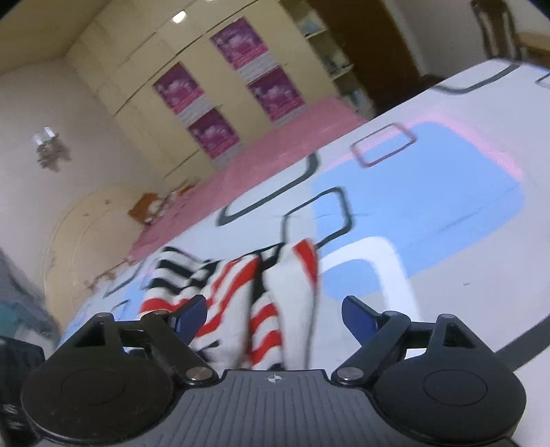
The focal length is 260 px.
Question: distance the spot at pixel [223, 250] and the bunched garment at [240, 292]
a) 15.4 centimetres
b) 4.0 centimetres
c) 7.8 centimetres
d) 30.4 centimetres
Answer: a) 15.4 centimetres

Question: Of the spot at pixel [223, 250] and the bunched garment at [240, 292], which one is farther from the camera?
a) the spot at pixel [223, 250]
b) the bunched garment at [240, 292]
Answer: a) the spot at pixel [223, 250]

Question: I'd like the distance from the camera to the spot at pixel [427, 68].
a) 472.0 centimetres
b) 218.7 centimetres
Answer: b) 218.7 centimetres

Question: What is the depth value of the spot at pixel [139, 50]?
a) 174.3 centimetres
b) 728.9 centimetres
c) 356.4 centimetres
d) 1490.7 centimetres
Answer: a) 174.3 centimetres

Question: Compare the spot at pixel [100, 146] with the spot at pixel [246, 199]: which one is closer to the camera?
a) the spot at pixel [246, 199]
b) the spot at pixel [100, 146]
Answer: a) the spot at pixel [246, 199]

